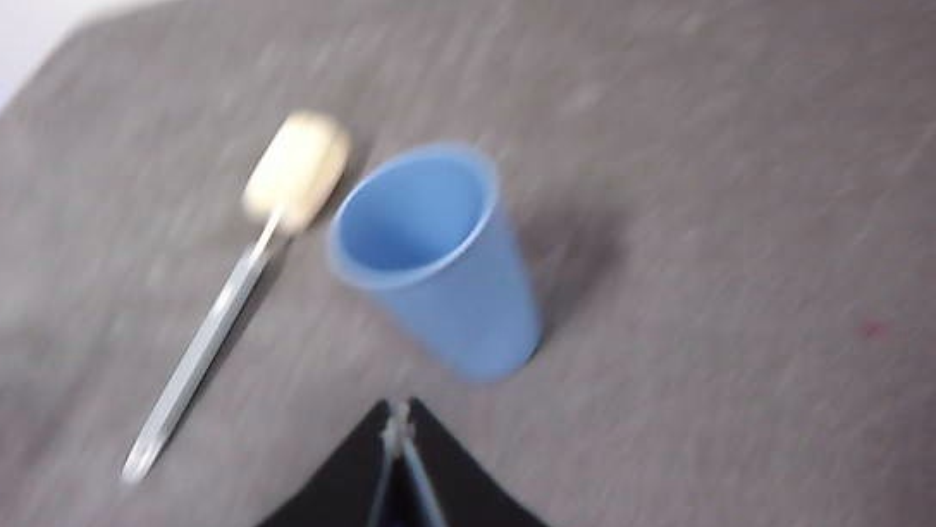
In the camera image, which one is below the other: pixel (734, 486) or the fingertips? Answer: Pixel (734, 486).
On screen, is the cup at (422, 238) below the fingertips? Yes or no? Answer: No.
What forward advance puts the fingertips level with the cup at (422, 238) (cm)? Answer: 27
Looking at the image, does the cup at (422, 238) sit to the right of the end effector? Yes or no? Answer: Yes.
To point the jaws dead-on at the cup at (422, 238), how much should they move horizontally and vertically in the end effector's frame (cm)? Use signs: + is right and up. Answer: [1, -6]
